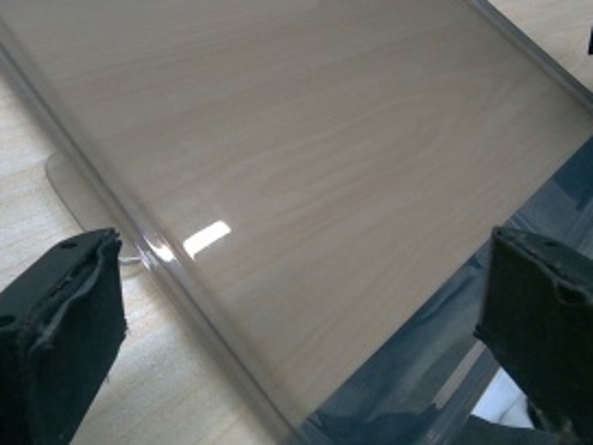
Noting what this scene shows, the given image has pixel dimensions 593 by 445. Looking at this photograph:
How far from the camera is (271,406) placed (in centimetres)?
13.5

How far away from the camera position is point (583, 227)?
0.254m

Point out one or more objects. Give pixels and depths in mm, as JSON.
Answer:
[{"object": "lid", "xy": [295, 121], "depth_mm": 203}]

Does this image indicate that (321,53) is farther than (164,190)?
Yes

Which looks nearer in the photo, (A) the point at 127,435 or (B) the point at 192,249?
(A) the point at 127,435

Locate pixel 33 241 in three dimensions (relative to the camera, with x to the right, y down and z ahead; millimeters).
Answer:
(-75, 5, 130)

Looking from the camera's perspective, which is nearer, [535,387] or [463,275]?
[535,387]

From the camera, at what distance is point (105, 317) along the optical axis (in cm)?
8.6

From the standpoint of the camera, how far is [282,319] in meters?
0.151

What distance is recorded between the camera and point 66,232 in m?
0.136

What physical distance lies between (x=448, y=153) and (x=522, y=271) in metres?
0.163

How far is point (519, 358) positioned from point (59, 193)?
12.9 cm

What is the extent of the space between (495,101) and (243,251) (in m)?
0.205

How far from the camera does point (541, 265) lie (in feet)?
0.264

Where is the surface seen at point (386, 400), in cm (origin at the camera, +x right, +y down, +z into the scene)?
(2.8, 5.7, 15.3)

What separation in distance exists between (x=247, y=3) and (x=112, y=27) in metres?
0.077

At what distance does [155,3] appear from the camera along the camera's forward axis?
20.7 cm

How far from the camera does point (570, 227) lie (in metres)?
0.249
